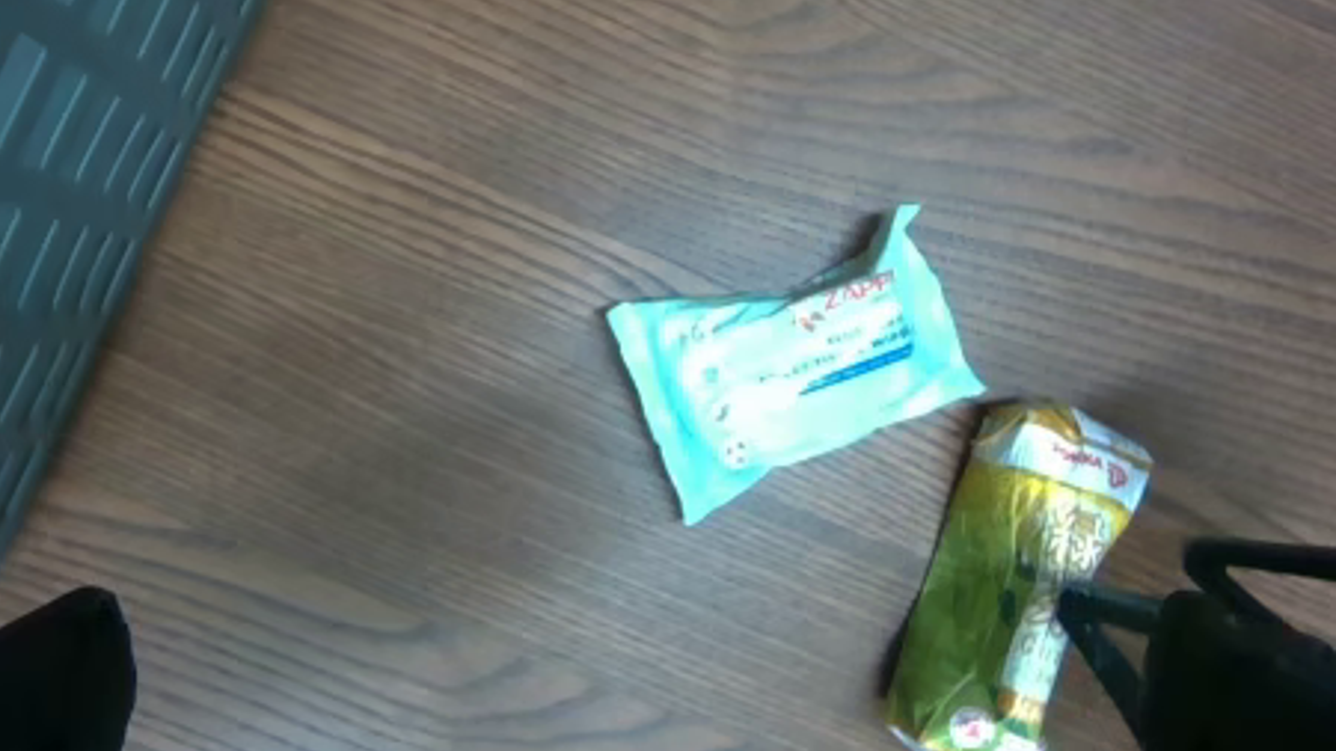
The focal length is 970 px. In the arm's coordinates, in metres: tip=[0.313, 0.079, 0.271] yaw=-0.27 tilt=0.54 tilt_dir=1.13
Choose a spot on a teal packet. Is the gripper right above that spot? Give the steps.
Teal packet: at (773, 375)
Where the gripper would land: (543, 448)
Offset right in the image ≈ 0.082 m
Offset up in the image ≈ 0.030 m
Image right, in the arm's axes = (cos(yaw), sin(yaw)) = (cos(-0.27), sin(-0.27)) = (0.964, -0.267)
Image up, in the arm's axes = (-sin(yaw), cos(yaw)) = (0.267, 0.964)
Move = offset right * image right + offset up * image up = 0.082 * (0.964, -0.267) + 0.030 * (0.267, 0.964) = (0.087, 0.007) m
New position = tip + move = (0.313, 0.079) + (0.087, 0.007) = (0.400, 0.086) m
Distance to move = sqrt(0.087^2 + 0.007^2) = 0.087 m
Lined up (within 0.02 m)? 0.087 >= 0.02, so no
